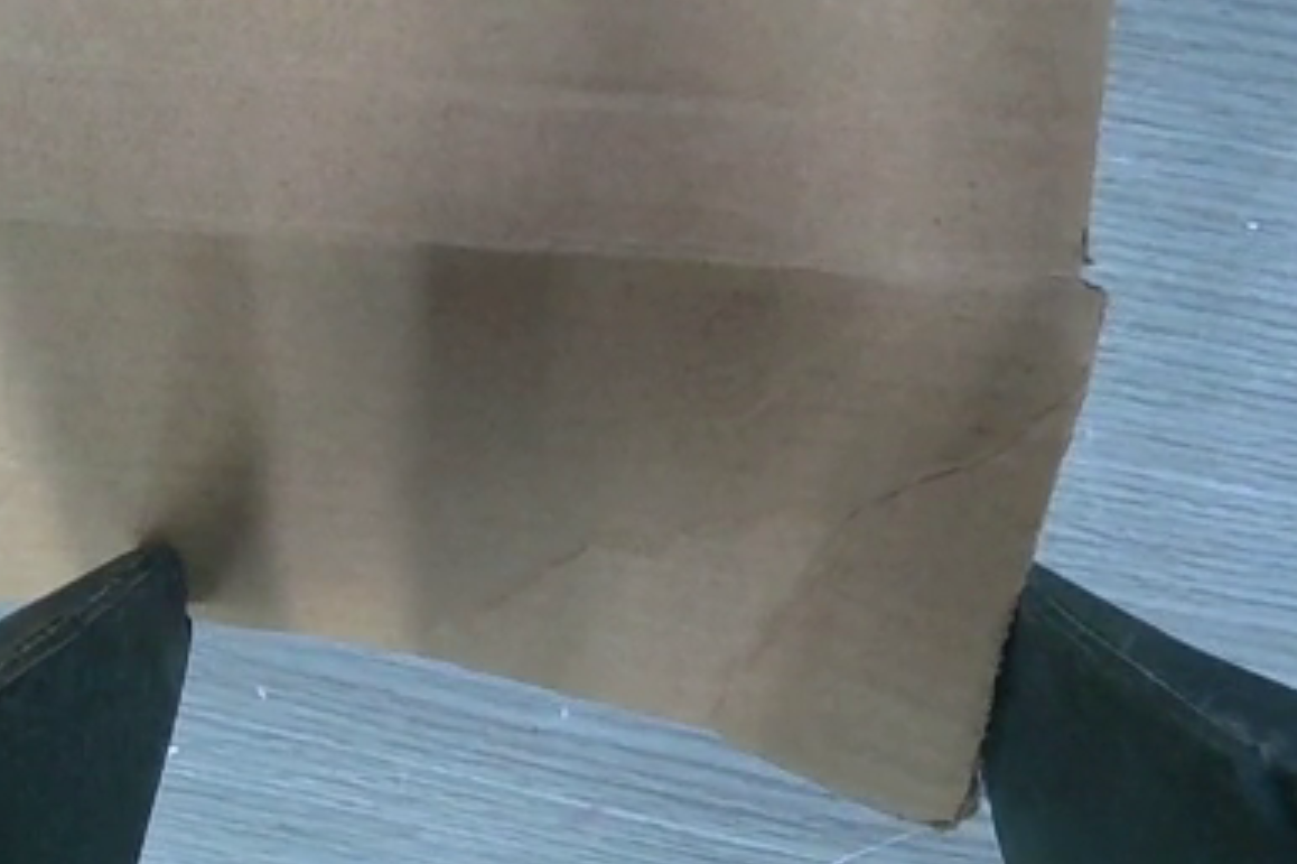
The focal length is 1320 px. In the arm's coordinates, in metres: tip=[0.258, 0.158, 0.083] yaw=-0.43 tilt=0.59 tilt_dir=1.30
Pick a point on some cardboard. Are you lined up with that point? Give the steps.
Cardboard: at (414, 99)
Spot straight below the gripper: (554, 566)
Error right in the image ≈ -0.012 m
Error up in the image ≈ 0.053 m
Image right, in the arm's axes = (cos(yaw), sin(yaw)) = (cos(-0.43), sin(-0.43)) = (0.909, -0.417)
Image up, in the arm's axes = (-sin(yaw), cos(yaw)) = (0.417, 0.909)
Move = error right * image right + error up * image up = -0.012 * (0.909, -0.417) + 0.053 * (0.417, 0.909) = (0.011, 0.053) m
Target = tip + move = (0.258, 0.158) + (0.011, 0.053) = (0.269, 0.211) m
Distance to move = sqrt(0.011^2 + 0.053^2) = 0.054 m
Lined up (within 0.02 m)? 0.054 >= 0.02, so no
